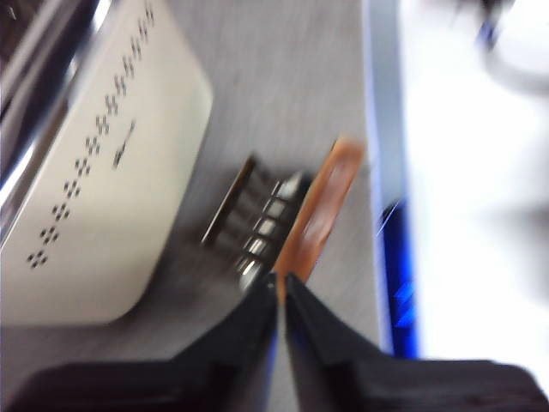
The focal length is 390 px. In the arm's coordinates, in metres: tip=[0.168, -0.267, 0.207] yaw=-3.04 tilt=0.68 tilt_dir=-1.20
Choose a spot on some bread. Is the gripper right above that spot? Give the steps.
Bread: at (324, 210)
Spot straight below the gripper: (336, 316)
Gap right in the picture ≈ 0.009 m (measured in the arm's xy plane; from this camera angle, the point appears left of the landing spot)
Gap up in the picture ≈ 0.044 m
Picture right, in the arm's axes = (cos(yaw), sin(yaw)) = (cos(-3.04), sin(-3.04)) = (-0.995, -0.101)
Picture up, in the arm's axes = (-sin(yaw), cos(yaw)) = (0.101, -0.995)
Move = gap right * picture right + gap up * picture up = 0.009 * (-0.995, -0.101) + 0.044 * (0.101, -0.995) = (-0.005, -0.045) m
Target = tip + move = (0.168, -0.267) + (-0.005, -0.045) = (0.163, -0.312) m
Length of the move = sqrt((-0.005)^2 + (-0.045)^2) = 0.045 m
Lined up (within 0.02 m)? 0.045 >= 0.02, so no
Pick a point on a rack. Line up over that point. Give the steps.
Rack: at (252, 224)
Spot straight below the gripper: (336, 316)
Gap right in the picture ≈ -0.069 m
Gap up in the picture ≈ 0.077 m
Picture right, in the arm's axes = (cos(yaw), sin(yaw)) = (cos(-3.04), sin(-3.04)) = (-0.995, -0.101)
Picture up, in the arm's axes = (-sin(yaw), cos(yaw)) = (0.101, -0.995)
Move = gap right * picture right + gap up * picture up = -0.069 * (-0.995, -0.101) + 0.077 * (0.101, -0.995) = (0.076, -0.070) m
Target = tip + move = (0.168, -0.267) + (0.076, -0.070) = (0.244, -0.337) m
Length of the move = sqrt(0.076^2 + (-0.070)^2) = 0.103 m
Lined up before moving (within 0.02 m)? 0.103 >= 0.02, so no
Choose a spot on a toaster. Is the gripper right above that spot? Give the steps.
Toaster: at (102, 189)
Spot straight below the gripper: (336, 316)
Gap right in the picture ≈ -0.124 m
Gap up in the picture ≈ 0.070 m
Picture right, in the arm's axes = (cos(yaw), sin(yaw)) = (cos(-3.04), sin(-3.04)) = (-0.995, -0.101)
Picture up, in the arm's axes = (-sin(yaw), cos(yaw)) = (0.101, -0.995)
Move = gap right * picture right + gap up * picture up = -0.124 * (-0.995, -0.101) + 0.070 * (0.101, -0.995) = (0.130, -0.057) m
Target = tip + move = (0.168, -0.267) + (0.130, -0.057) = (0.298, -0.324) m
Length of the move = sqrt(0.130^2 + (-0.057)^2) = 0.142 m
Lined up (within 0.02 m)? 0.142 >= 0.02, so no
